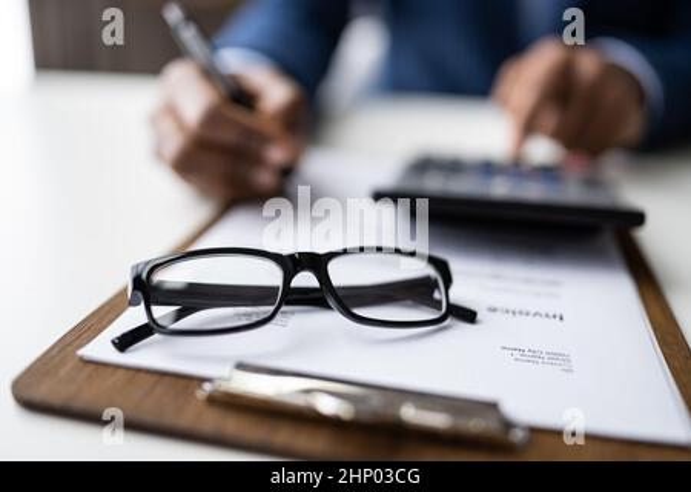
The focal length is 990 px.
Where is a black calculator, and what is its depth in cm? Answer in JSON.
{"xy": [513, 192], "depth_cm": 53.0}
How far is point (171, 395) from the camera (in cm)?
36.2
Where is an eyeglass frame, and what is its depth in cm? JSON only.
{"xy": [287, 277], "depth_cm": 41.4}
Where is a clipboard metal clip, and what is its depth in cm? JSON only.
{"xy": [364, 406], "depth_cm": 34.7}
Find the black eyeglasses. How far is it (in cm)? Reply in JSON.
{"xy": [269, 288], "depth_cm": 42.2}
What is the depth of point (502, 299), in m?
0.445
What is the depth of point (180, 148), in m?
0.578
